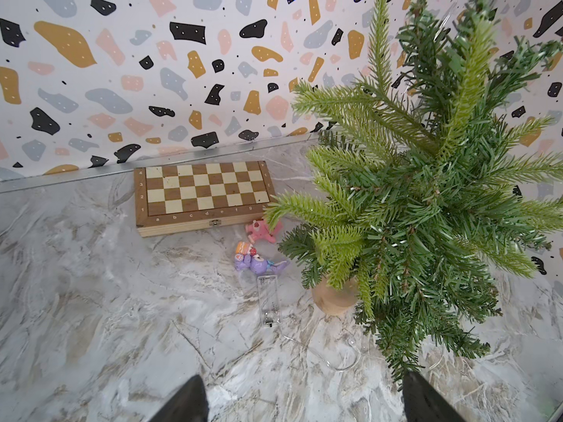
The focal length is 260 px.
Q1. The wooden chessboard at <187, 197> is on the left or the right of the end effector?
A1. left

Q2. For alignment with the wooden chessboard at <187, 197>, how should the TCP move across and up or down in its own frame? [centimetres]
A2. 21 left and 5 down

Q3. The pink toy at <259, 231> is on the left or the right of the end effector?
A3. left

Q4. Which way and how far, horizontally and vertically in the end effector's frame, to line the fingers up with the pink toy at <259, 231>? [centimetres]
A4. 9 left and 11 down

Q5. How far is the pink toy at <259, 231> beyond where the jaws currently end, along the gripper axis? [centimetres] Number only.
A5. 37

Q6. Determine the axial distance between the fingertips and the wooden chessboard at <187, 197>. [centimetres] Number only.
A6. 37

